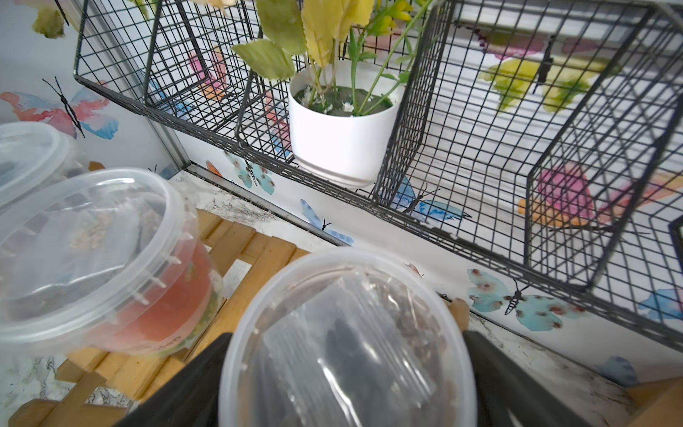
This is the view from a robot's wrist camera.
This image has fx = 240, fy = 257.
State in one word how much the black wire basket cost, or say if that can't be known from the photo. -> Unknown
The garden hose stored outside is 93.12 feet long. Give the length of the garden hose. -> 93.12 feet
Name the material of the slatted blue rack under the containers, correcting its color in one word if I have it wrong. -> Brown
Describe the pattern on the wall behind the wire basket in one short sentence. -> The white wall is decorated with colorful butterflies.
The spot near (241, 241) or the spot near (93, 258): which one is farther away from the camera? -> The spot near (241, 241).
